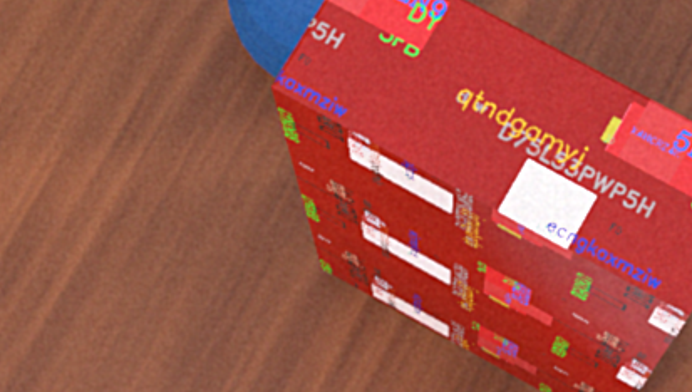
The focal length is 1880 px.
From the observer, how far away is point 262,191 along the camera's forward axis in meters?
0.514

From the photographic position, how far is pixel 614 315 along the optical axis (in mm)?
372

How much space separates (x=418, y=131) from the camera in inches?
13.80

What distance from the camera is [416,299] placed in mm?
472

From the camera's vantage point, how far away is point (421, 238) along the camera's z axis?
1.326 feet

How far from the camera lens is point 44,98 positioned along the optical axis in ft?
1.717
